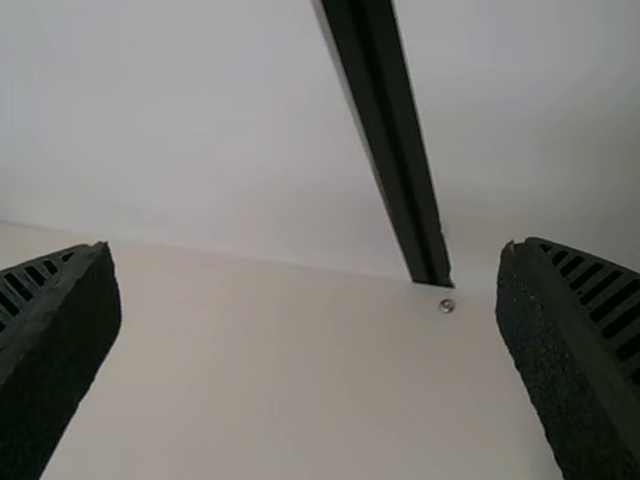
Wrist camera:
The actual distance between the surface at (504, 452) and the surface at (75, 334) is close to 390mm.
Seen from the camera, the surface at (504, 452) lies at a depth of 413mm.
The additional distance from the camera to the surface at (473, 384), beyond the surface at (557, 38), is 190mm.
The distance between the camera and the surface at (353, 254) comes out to 508mm.
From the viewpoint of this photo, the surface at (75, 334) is 97mm away.
